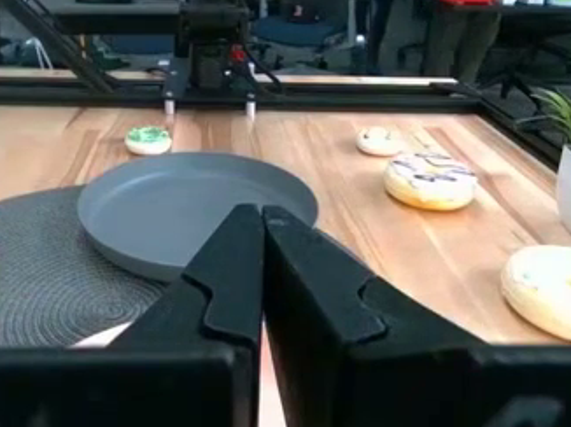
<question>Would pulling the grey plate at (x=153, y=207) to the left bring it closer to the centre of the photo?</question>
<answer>no</answer>
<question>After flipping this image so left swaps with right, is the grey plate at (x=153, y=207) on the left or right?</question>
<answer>right</answer>
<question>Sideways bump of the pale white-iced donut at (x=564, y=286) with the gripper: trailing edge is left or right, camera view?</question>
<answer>left</answer>
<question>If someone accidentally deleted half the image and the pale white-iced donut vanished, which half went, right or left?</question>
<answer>right</answer>
